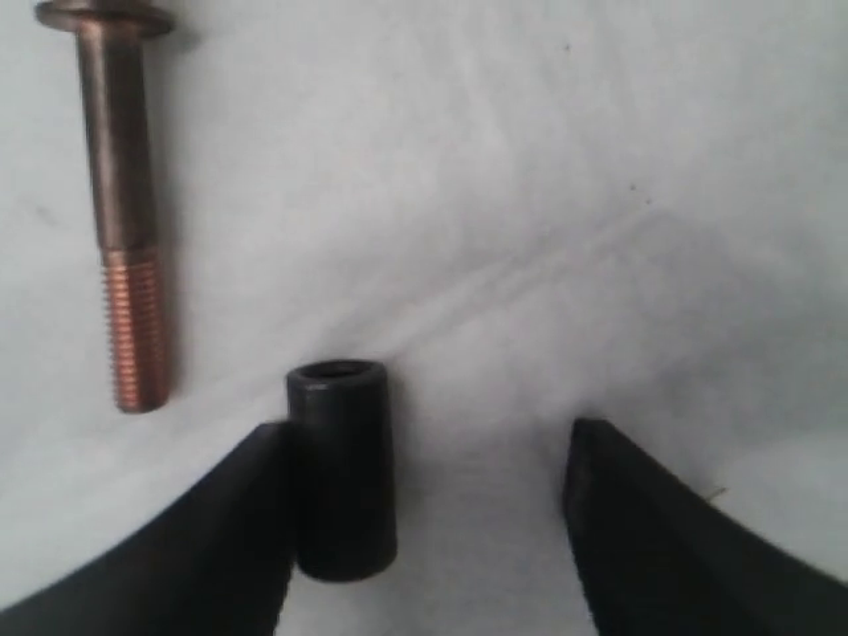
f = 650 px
i wonder if the black sleeve is wider than 4 centimetres no
How far does the black sleeve extend at its longest? I need it in centimeters. Reply in plain English. I make the black sleeve about 3.7 centimetres.
how far away is the copper bolt from the camera in this shot
I need it in centimeters. Reply in plain English. Approximately 11.3 centimetres.
